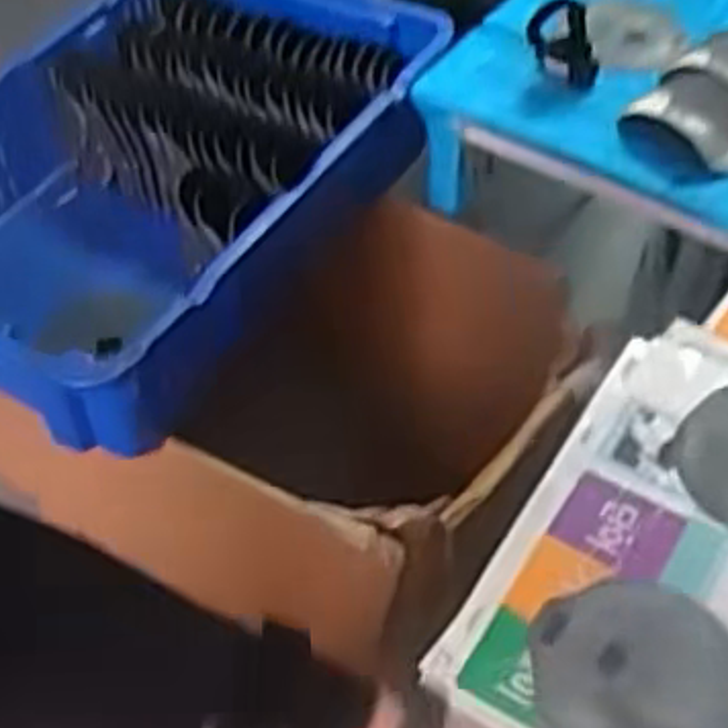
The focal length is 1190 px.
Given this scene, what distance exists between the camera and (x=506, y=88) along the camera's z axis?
1374 millimetres

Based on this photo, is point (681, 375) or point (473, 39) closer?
point (681, 375)

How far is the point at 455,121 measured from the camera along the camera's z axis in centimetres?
135.4

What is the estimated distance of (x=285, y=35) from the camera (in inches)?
58.98

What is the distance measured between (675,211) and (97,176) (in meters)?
0.70

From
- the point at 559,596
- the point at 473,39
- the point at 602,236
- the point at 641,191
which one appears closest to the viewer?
the point at 559,596

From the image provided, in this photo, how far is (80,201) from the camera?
148.5cm

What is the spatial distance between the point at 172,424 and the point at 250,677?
2.549 ft

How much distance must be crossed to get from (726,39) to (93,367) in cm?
79.0

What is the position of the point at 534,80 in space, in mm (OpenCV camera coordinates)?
(196, -327, 1375)

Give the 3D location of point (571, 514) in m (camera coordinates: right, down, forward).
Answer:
(0.161, 0.117, 0.943)

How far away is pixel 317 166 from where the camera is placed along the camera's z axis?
4.111 ft

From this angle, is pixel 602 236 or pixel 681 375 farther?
pixel 602 236

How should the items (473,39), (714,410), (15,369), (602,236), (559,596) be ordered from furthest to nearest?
(602,236), (473,39), (15,369), (714,410), (559,596)

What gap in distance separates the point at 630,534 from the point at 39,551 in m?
0.57

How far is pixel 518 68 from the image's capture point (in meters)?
1.38

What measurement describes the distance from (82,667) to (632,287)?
78.47 inches

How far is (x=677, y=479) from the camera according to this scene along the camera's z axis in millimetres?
980

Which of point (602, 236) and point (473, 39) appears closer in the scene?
point (473, 39)

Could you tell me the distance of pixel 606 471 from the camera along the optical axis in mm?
977

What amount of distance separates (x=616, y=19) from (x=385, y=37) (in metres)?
0.28

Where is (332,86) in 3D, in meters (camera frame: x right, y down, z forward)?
(-0.038, -0.330, 1.399)

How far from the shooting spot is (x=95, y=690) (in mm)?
482
